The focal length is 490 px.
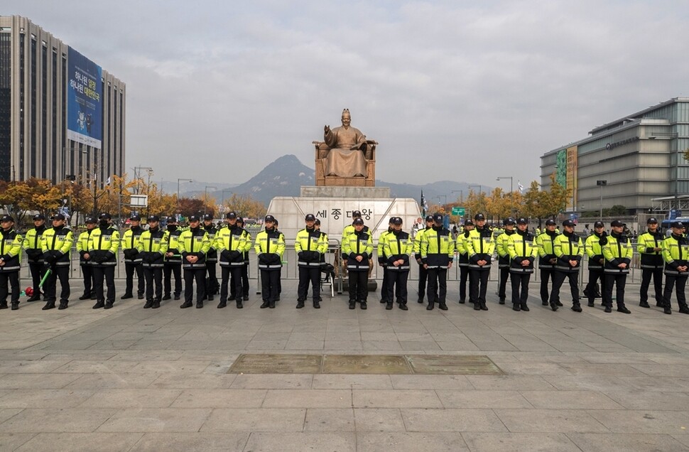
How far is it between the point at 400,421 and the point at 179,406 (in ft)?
6.62

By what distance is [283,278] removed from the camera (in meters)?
14.2

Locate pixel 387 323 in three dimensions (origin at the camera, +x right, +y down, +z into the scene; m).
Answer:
(0.73, 1.65, 8.20)

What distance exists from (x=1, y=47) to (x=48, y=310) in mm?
76754

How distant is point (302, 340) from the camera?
23.0 feet

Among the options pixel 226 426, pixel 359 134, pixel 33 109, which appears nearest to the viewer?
pixel 226 426

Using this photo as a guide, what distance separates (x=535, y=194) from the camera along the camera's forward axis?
5603 centimetres

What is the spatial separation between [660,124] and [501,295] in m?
80.0

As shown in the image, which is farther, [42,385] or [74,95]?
[74,95]

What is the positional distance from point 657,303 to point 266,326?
8.25m

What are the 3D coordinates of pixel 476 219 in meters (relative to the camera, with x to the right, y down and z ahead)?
(2.73, -0.14, 10.00)

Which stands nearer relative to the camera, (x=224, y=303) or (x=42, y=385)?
(x=42, y=385)

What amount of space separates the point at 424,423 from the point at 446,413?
32 cm

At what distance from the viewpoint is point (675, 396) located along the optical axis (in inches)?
189

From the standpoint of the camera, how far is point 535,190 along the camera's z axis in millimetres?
56719

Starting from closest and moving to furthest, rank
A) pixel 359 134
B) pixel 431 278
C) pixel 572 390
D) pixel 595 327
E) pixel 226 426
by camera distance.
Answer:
1. pixel 226 426
2. pixel 572 390
3. pixel 595 327
4. pixel 431 278
5. pixel 359 134

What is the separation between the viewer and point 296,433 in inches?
154

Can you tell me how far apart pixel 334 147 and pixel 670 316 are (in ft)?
54.4

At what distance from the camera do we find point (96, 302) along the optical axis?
10.2 m

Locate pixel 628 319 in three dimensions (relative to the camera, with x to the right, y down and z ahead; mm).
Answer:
(5217, 1713, 8906)

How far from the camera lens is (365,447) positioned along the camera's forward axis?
12.0ft

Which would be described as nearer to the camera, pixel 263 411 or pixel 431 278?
pixel 263 411

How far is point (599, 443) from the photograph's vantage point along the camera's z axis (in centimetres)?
377
